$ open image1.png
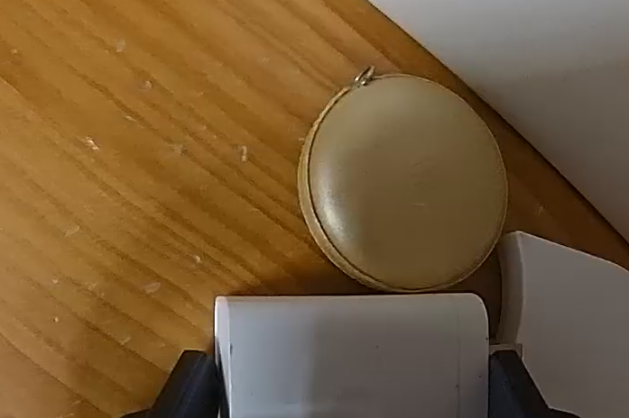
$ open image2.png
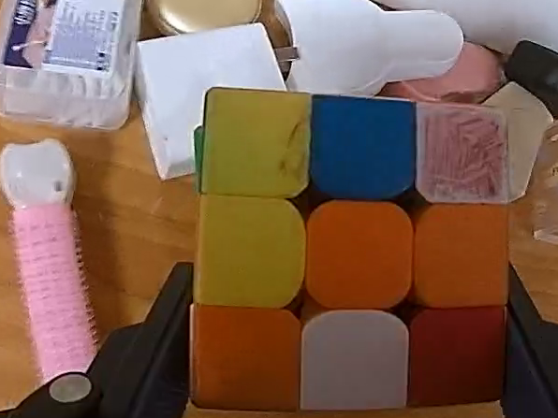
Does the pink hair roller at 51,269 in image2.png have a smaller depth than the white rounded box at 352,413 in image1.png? No
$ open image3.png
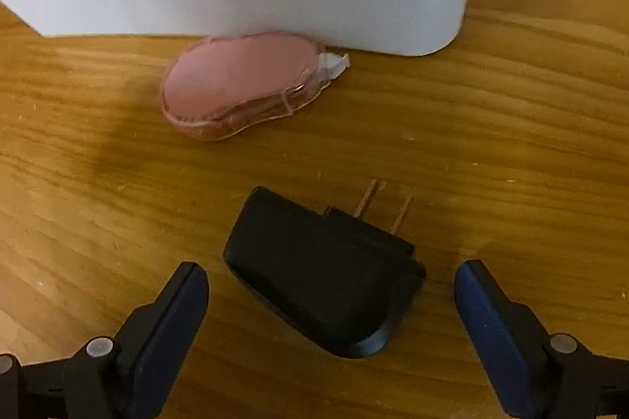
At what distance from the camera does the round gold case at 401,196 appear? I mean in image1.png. 12.7cm
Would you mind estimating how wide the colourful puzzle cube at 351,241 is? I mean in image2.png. 5.0cm
